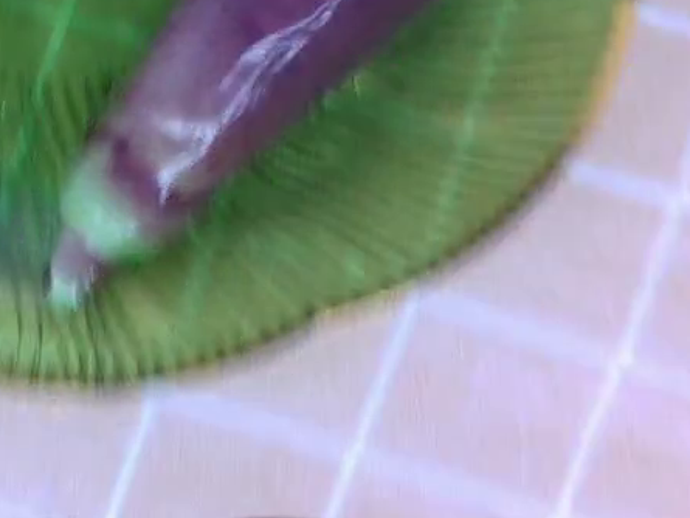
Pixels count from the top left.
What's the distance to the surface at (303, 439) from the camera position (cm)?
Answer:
About 32.0 cm.
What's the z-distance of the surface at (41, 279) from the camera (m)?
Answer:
About 0.304 m.
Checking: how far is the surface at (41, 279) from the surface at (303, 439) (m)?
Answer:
About 0.069 m.
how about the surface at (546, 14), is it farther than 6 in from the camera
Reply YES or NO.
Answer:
YES.
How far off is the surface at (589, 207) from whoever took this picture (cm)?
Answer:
About 32.9 cm.
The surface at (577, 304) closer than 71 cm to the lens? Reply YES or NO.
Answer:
YES.
